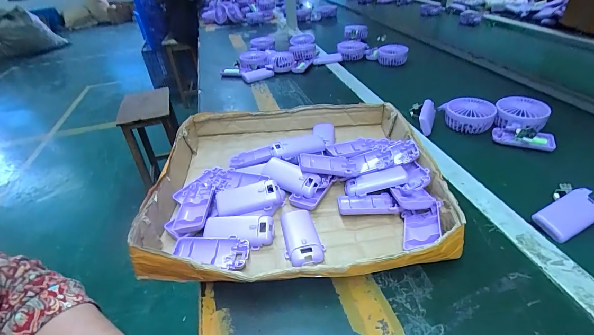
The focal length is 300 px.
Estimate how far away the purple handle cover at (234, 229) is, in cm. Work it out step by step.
Edges: (203, 232), (273, 232)
Physical span ≈ 9.5 cm
Span in pixels = 273 - 203 = 70 px
Depth = focal length × physical span / span in pixels = 300 × 9.5 / 70 = 40.7 cm
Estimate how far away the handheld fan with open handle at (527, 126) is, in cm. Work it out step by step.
Edges: (491, 135), (553, 135)
Physical span ≈ 11.6 cm
Span in pixels = 553 - 491 = 62 px
Depth = focal length × physical span / span in pixels = 300 × 11.6 / 62 = 56.1 cm
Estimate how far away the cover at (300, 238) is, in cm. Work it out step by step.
Edges: (298, 209), (307, 265)
Physical span ≈ 7.4 cm
Span in pixels = √((307 - 298)² + (265 - 209)²) = 57 px
Depth = focal length × physical span / span in pixels = 300 × 7.4 / 57 = 38.9 cm
